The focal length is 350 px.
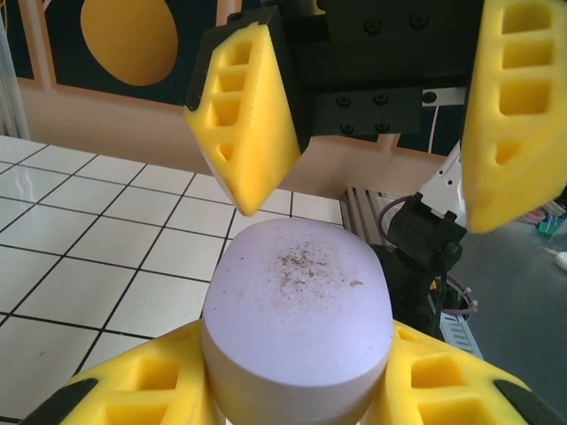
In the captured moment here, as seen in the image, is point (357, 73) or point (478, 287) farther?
point (478, 287)

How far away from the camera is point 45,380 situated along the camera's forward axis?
0.328m

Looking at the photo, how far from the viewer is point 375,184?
0.782 meters

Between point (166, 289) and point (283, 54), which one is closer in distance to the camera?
point (283, 54)

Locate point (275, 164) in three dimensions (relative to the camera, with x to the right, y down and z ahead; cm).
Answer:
(-0.2, -1.8, 12.9)

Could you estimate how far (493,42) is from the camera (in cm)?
8.8

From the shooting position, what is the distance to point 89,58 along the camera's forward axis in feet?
2.188

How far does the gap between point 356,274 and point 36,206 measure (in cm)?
60.4

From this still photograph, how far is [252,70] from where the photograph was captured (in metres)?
0.114

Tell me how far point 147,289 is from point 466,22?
1.408ft

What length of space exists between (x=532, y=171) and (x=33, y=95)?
87.5 centimetres

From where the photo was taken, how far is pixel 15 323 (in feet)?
1.213

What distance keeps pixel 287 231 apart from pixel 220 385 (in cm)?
3.9

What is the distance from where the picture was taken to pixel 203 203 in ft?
2.051

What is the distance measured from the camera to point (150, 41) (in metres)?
0.648

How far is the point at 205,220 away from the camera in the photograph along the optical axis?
584mm

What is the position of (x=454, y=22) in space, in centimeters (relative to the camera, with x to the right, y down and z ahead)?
(6.1, -6.7, 12.1)

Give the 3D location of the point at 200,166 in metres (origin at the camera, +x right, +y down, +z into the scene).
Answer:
(-0.179, -0.107, 0.774)

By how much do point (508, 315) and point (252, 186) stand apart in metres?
0.566

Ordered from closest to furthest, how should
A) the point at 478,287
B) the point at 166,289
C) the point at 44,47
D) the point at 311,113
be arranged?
the point at 311,113 → the point at 166,289 → the point at 478,287 → the point at 44,47

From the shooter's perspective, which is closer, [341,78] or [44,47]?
[341,78]

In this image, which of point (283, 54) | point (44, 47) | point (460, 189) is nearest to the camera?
point (283, 54)

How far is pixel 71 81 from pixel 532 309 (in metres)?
0.924
